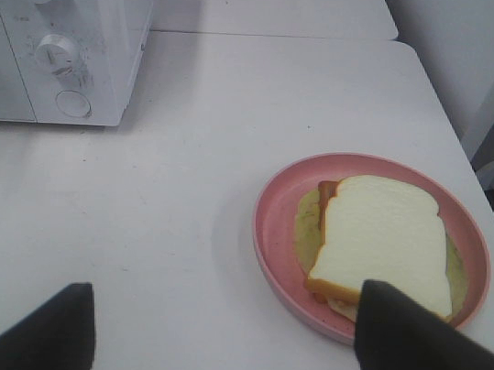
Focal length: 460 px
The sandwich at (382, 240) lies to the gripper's right.
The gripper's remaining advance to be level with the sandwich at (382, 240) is 10 in.
